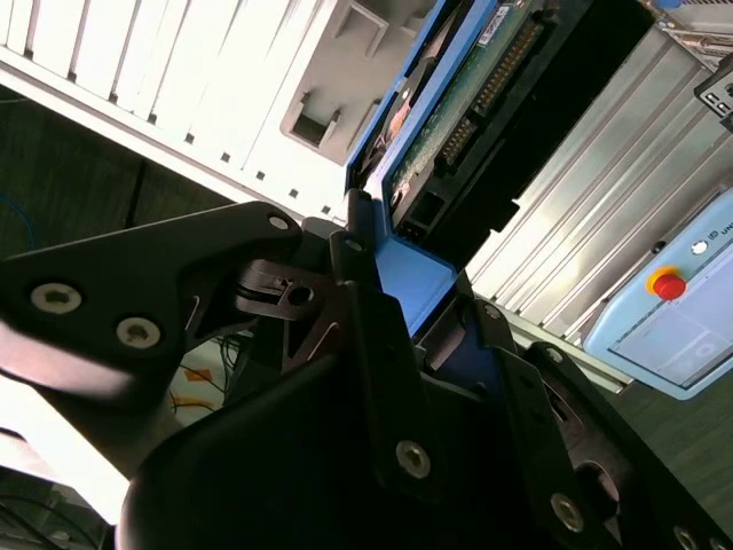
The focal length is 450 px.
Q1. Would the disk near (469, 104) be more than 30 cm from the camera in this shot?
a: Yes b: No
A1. b: No

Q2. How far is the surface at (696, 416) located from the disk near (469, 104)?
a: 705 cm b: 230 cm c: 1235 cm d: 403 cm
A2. b: 230 cm

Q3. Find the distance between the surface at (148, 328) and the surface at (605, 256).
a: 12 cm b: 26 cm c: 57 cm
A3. c: 57 cm

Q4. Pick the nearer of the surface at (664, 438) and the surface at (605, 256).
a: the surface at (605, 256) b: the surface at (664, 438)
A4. a: the surface at (605, 256)

